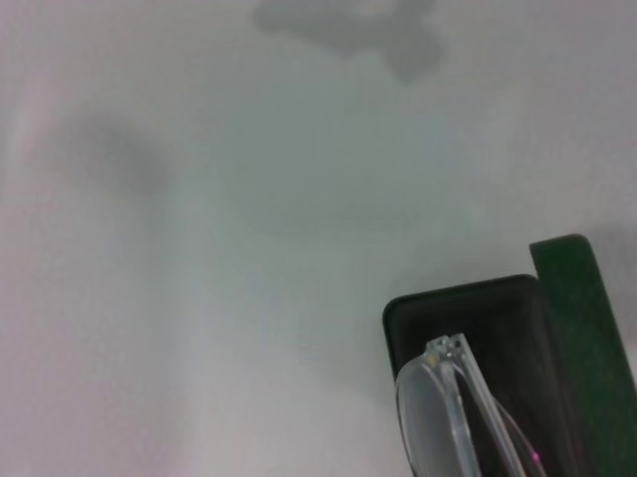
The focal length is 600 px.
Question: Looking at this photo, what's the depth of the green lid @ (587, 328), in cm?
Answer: Roughly 18.0 cm.

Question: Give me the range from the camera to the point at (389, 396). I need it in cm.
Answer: About 25.1 cm.

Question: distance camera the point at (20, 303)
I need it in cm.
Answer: Roughly 27.7 cm from the viewpoint.

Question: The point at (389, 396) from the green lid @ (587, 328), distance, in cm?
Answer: I get 9.6 cm.

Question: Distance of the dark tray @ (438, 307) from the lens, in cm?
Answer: About 24.3 cm from the camera.

